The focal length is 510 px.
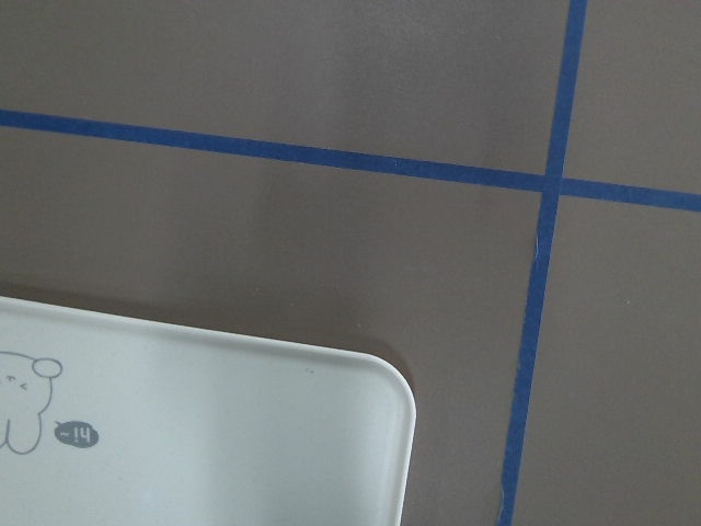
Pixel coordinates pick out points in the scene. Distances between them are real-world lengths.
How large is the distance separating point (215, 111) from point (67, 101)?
9.4 cm

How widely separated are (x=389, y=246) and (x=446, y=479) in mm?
146

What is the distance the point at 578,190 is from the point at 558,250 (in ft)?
0.122

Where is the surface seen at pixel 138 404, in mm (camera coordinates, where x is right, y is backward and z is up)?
(-132, -313, -89)

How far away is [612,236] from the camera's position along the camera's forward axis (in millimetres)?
297

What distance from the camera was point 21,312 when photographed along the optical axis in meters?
0.314

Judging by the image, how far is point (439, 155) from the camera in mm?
301

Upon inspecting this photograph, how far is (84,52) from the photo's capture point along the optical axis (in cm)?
31.1

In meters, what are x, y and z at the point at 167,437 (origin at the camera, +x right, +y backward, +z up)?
(-0.114, -0.313, -0.109)

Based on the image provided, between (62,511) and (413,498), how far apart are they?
0.725ft

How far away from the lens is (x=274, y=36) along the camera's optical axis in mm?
304

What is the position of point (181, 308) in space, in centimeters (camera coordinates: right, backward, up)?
(-10.5, -31.3, -2.9)

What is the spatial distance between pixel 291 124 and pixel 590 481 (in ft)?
0.919

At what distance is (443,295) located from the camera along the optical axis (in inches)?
11.95

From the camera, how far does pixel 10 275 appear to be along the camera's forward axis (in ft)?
1.043

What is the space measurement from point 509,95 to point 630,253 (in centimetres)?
11.7

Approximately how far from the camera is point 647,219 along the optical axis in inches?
11.64

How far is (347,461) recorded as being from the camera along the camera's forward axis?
307mm
